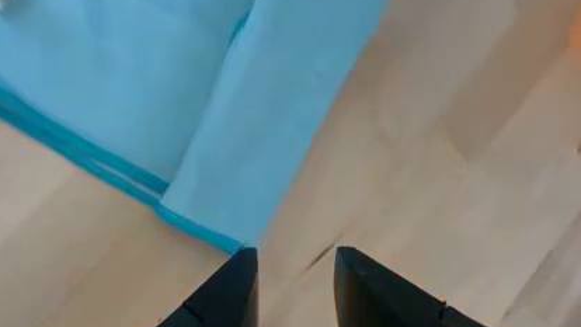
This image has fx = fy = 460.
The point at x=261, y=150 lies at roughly 284 mm from the camera.
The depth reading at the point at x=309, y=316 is 285 mm.
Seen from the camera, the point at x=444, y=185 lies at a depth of 330 mm.
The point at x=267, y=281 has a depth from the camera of 277 mm.
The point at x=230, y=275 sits 85 mm from the camera.
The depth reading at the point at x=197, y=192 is 265 mm.
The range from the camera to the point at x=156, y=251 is 255 mm.
